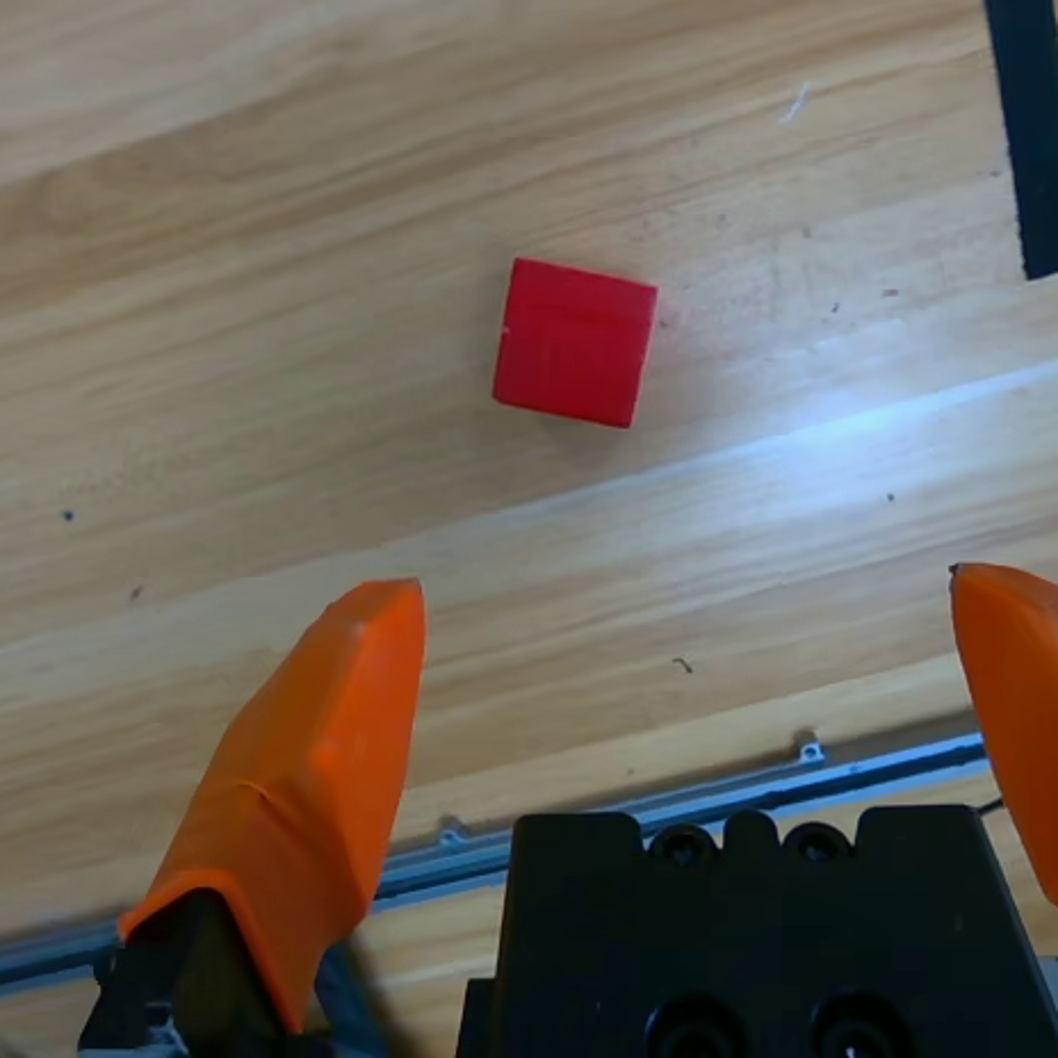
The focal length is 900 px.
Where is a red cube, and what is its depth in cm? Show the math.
Position in the image: (578, 329)
Endpoints: (559, 413), (588, 272)
Size in the image = sqrt((588 - 559)^2 + (413 - 272)^2) = 144 px
Real size: about 3.9 cm
Distance from the camera = focal length * real size / size in the image = 900 * 3.9 / 144 = 24.4 cm
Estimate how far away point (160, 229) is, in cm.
27.7
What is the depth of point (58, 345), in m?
0.287
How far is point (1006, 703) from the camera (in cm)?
11.9
